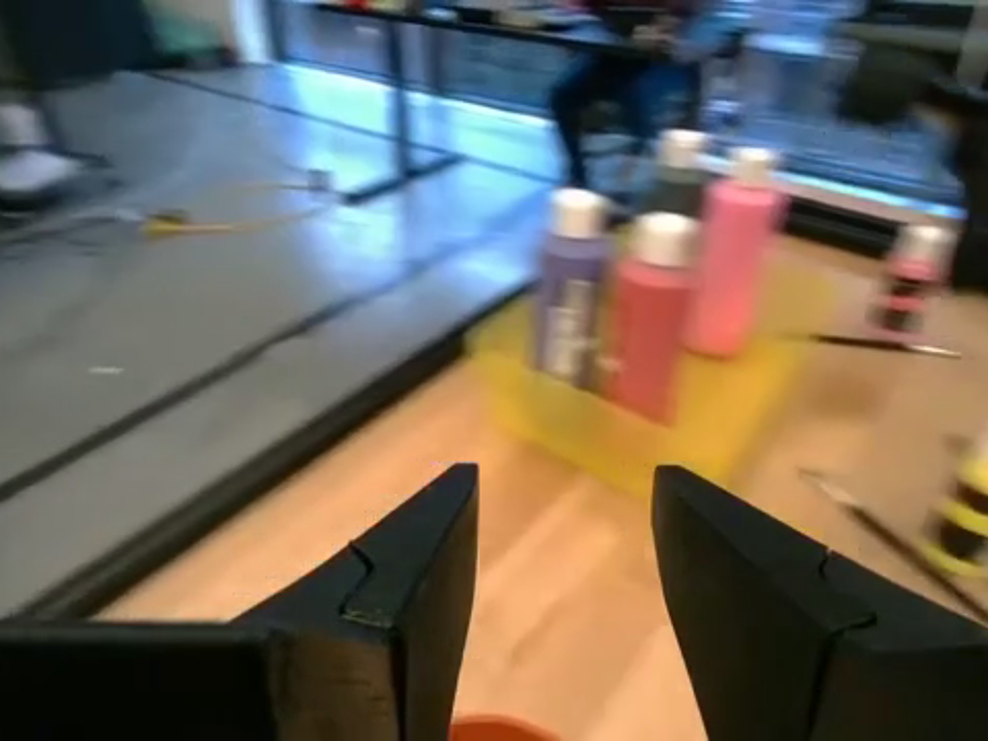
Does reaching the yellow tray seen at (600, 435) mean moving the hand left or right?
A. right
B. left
A
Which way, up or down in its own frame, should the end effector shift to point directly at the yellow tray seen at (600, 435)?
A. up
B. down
B
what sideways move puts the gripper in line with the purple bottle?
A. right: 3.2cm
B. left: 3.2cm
A
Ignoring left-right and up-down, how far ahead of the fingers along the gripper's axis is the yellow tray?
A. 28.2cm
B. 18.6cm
A
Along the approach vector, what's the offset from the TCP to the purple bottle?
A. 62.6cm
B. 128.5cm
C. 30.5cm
C
